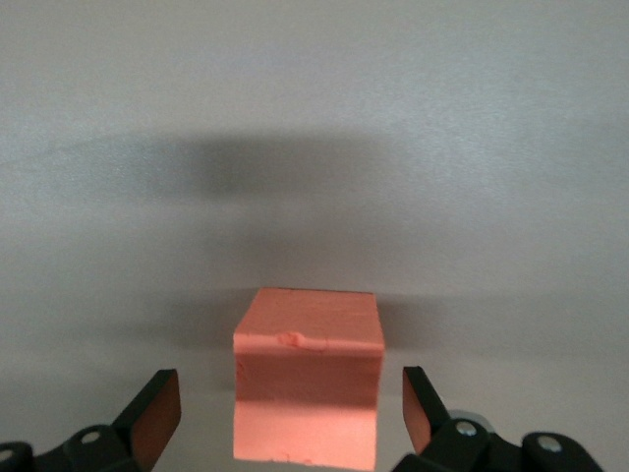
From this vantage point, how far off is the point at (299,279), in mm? 208 mm
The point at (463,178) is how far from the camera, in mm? 189 mm
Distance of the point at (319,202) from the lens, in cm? 19.8 cm
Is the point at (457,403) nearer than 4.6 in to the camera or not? no
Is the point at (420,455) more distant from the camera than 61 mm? yes
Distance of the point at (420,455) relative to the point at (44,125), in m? 0.234 m
